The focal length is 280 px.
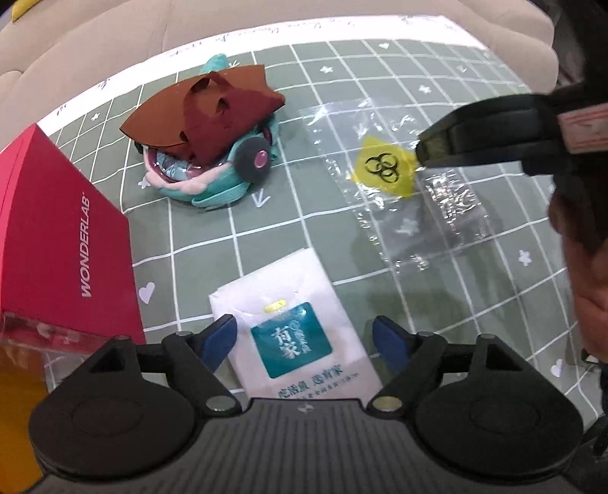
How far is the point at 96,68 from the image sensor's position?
1.059ft

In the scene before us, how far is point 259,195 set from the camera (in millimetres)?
201

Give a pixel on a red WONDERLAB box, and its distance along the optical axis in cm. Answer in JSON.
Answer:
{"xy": [65, 243], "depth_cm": 10.6}

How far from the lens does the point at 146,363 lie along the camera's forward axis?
83mm

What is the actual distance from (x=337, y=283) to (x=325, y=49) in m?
0.280

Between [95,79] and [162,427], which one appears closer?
[162,427]

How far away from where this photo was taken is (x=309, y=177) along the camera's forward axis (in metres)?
0.205

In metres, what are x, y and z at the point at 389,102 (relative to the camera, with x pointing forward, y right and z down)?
(0.236, 0.081, -0.146)

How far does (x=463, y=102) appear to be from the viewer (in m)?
0.241

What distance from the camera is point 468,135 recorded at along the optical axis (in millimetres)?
66

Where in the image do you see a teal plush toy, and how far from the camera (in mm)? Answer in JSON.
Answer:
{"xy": [227, 192], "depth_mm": 185}

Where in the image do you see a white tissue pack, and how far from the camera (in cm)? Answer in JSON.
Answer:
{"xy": [293, 323], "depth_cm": 15.1}

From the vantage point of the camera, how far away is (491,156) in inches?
2.51

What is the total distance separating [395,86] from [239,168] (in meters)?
0.194

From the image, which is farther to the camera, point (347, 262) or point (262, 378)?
point (347, 262)

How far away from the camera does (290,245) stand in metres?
0.186

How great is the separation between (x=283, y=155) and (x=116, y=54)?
0.450 meters

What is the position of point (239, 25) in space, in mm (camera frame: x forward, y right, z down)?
(331, -102, -361)

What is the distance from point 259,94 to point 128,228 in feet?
0.474

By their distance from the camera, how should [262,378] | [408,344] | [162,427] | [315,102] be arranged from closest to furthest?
[162,427] → [408,344] → [262,378] → [315,102]
